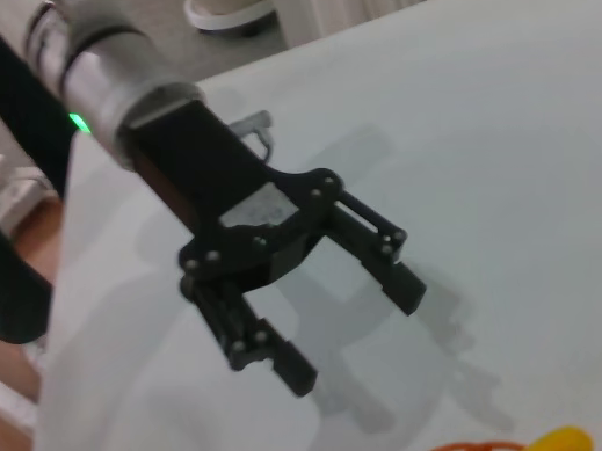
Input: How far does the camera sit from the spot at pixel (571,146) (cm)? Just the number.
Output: 46.3
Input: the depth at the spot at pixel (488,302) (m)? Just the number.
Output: 0.389
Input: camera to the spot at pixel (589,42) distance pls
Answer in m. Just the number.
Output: 0.544
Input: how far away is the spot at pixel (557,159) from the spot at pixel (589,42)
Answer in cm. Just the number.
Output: 14.1
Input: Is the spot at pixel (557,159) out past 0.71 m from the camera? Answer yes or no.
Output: No
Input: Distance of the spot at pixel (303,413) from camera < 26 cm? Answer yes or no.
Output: No
